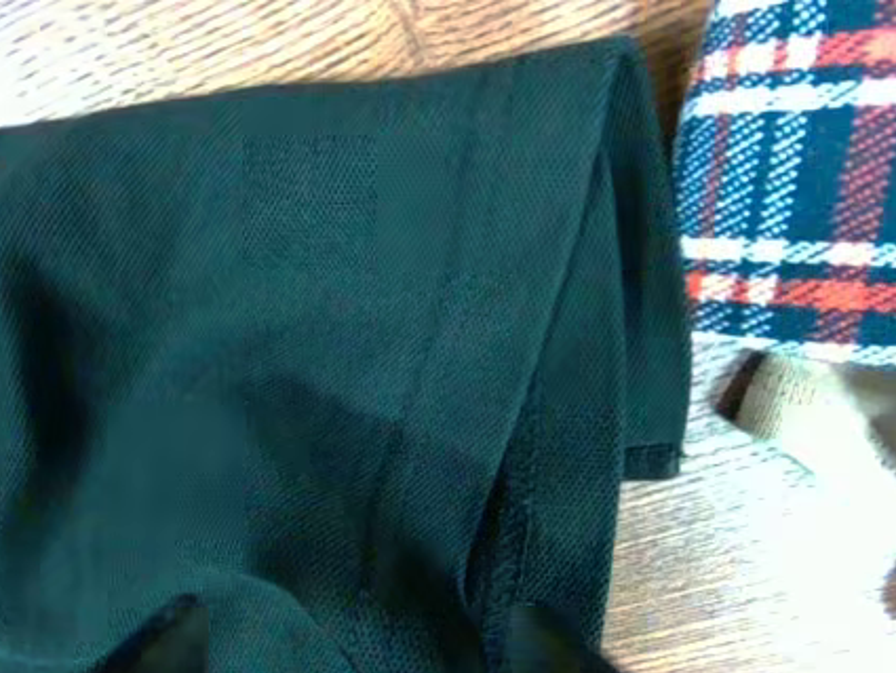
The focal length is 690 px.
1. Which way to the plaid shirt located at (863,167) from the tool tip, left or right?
The answer is right.
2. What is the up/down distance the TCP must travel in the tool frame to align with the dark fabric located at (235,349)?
Moving 2.2 cm up aligns it.
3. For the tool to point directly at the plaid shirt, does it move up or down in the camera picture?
Camera frame says up.
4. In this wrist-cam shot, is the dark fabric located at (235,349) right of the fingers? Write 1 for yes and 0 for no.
0
